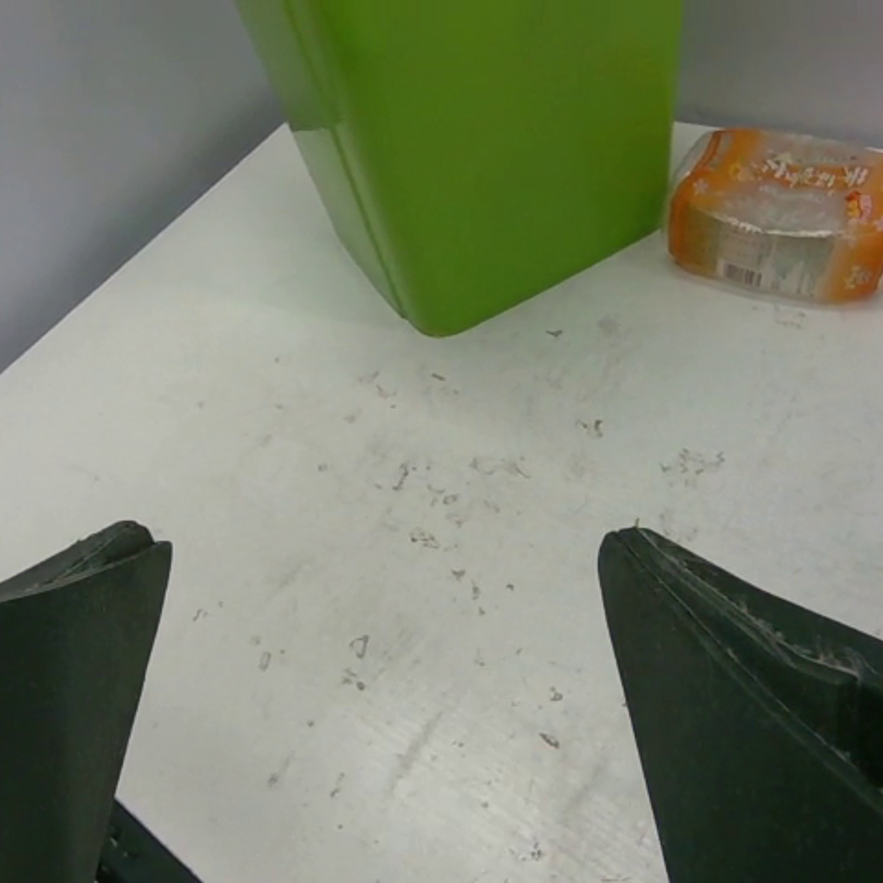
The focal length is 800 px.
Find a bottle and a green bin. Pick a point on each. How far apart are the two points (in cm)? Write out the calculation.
Bottle: at (804, 219), depth: about 51.7 cm
Green bin: at (479, 109), depth: about 48.7 cm
Gap in the image plane: about 22.3 cm
Depth gap = 51.7 - 48.7 = 3.0 cm
Straight-line distance = sqrt(gap in the image plane^2 + depth gap^2) = sqrt(22.3^2 + 3.0^2) = 22.5 cm
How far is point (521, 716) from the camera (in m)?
0.421
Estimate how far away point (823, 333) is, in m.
0.529
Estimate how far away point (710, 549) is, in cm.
45.4
